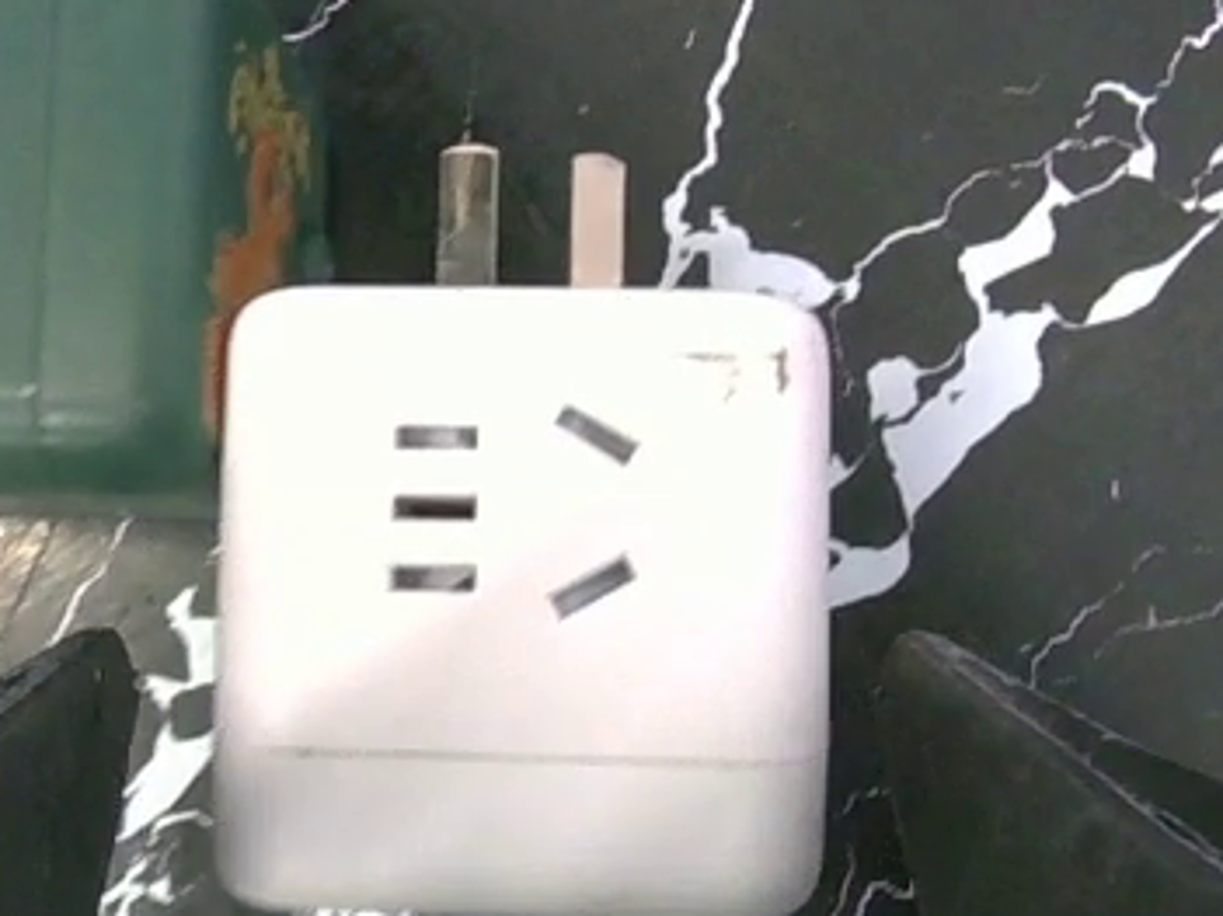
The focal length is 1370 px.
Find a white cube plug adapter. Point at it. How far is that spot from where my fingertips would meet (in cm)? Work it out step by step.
Where the fingertips would meet: at (502, 659), depth ≈ 14.9 cm
White cube plug adapter: at (524, 517), depth ≈ 12.4 cm
Ahead = object depth - fingertip depth = 12.4 - 14.9 = -2.5 cm
Right of the fingertips ≈ 0.2 cm
Down from the fingertips ≈ -1.6 cm
Straight-line distance = √(ahead² + right² + down²) = √((-2.5)² + 0.2² + (-1.6)²) = 3.0 cm
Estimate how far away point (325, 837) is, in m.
0.125
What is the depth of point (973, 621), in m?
0.175
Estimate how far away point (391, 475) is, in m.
0.125
